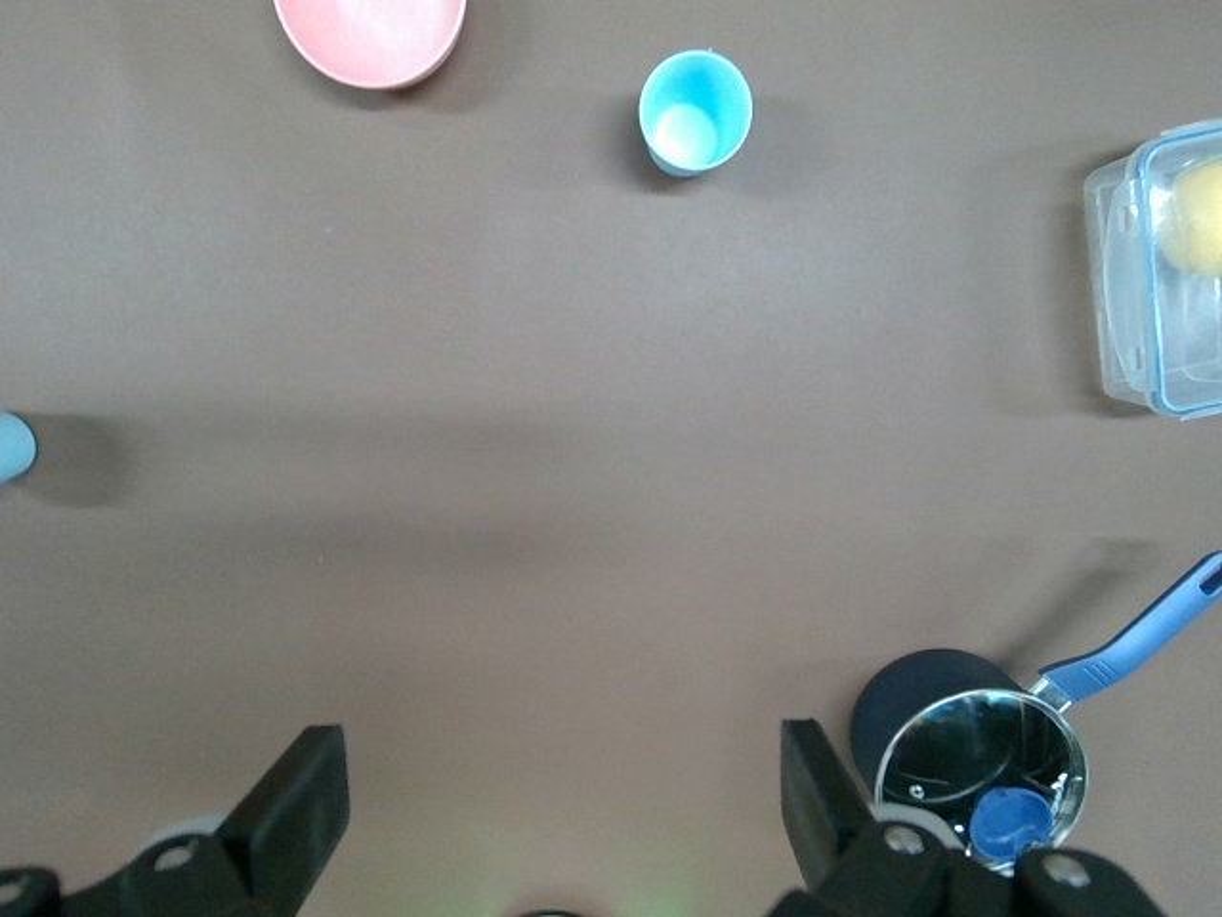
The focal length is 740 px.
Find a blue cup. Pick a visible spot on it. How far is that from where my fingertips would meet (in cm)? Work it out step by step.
Where the fingertips would meet: at (567, 730), depth ≈ 16.4 cm
Blue cup: at (694, 96), depth ≈ 55.8 cm
Ahead = object depth - fingertip depth = 55.8 - 16.4 = 39.4 cm
Right of the fingertips ≈ 7.0 cm
Down from the fingertips ≈ -33.7 cm
Distance = √(ahead² + right² + down²) = √(39.4² + 7.0² + (-33.7)²) = 52.3 cm
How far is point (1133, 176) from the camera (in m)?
0.529
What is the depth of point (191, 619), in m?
0.657
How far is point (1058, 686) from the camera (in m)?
0.593
